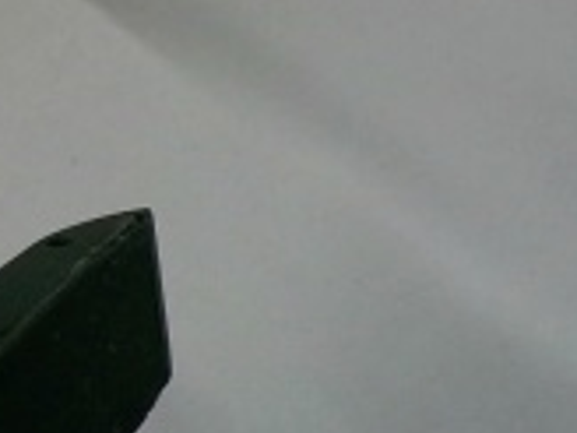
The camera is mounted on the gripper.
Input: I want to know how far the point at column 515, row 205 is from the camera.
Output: 13.4 centimeters
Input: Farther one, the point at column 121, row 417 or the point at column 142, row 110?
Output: the point at column 142, row 110
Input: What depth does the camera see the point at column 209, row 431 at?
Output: 13.0 centimeters
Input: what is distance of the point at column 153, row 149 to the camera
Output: 16.6 centimeters
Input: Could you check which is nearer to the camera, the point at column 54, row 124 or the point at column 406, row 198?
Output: the point at column 406, row 198
